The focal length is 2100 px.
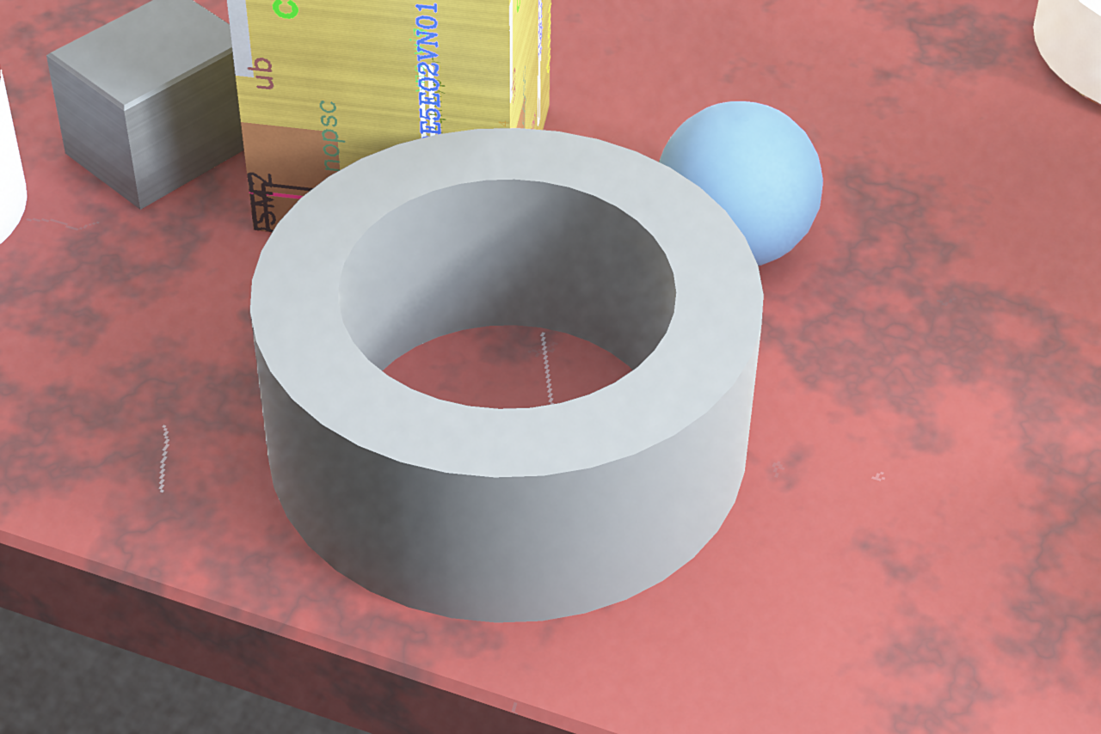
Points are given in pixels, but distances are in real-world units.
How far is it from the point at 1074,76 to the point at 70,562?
312 mm

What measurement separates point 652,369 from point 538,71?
136 mm

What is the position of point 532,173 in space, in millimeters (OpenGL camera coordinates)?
(-4, 46, -501)

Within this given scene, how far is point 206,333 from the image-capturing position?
0.530m

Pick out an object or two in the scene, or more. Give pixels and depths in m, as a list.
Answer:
- ball (752, 172): 0.519 m

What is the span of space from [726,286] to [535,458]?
6.8 cm

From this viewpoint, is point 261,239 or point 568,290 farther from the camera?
point 261,239

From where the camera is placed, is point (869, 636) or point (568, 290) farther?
point (568, 290)

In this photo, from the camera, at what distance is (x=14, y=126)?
1.929 ft

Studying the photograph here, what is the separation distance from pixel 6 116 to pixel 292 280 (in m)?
0.117

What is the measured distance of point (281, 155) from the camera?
53.7 cm

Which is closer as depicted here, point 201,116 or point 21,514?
point 21,514

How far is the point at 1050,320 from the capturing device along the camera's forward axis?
0.537 meters

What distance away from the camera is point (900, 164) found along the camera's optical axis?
58.1 cm

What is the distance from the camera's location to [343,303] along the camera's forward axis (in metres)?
0.482

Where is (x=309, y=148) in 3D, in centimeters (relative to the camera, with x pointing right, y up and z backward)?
(-6.1, 5.6, -53.4)

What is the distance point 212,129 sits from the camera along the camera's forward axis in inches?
22.30

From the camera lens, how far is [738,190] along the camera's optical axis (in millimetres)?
519
